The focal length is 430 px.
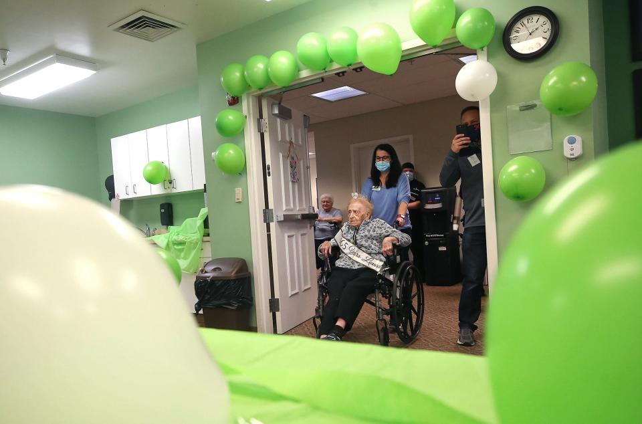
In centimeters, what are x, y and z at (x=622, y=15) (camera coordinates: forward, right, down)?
(273, 190, -124)

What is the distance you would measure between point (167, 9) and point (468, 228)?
263 cm

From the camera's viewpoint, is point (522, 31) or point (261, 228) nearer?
point (522, 31)

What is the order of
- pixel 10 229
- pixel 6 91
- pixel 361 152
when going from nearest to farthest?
pixel 10 229 < pixel 6 91 < pixel 361 152

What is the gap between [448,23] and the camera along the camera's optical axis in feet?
8.18

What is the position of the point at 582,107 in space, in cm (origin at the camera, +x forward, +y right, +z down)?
(219, 131, -53)

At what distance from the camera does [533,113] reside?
2.46 meters

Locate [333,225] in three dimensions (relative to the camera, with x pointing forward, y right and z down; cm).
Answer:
(638, 18, 19)

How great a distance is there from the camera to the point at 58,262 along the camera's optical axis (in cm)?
52

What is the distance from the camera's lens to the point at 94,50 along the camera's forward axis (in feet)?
12.5

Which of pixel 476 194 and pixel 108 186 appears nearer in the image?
pixel 476 194

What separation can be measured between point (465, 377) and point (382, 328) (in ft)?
6.30

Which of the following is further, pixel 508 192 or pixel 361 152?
pixel 361 152

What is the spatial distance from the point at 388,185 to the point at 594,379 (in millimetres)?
3163

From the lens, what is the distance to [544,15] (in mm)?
2379

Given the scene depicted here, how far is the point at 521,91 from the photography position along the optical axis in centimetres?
249

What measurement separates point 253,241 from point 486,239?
1796 millimetres

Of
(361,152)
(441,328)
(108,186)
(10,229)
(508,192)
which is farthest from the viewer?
(361,152)

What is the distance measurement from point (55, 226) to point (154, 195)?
522 cm

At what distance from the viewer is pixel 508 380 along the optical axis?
1.44 feet

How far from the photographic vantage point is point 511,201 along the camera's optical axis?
2537mm

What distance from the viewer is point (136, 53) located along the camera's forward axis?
3.96 m

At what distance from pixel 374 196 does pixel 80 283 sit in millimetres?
3138
